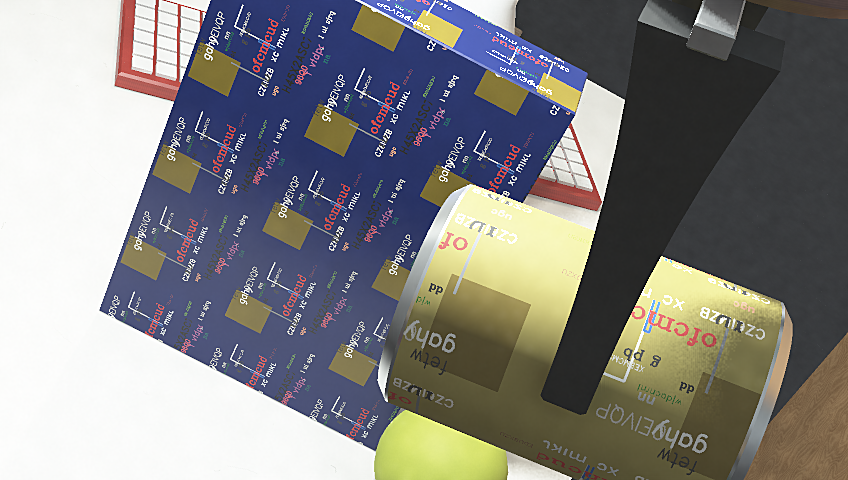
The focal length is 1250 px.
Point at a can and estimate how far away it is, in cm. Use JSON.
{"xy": [510, 329], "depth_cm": 35.6}
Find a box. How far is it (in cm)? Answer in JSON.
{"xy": [324, 185], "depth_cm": 69.1}
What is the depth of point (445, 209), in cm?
37.4
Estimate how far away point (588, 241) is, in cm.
37.3
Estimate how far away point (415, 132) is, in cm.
66.0
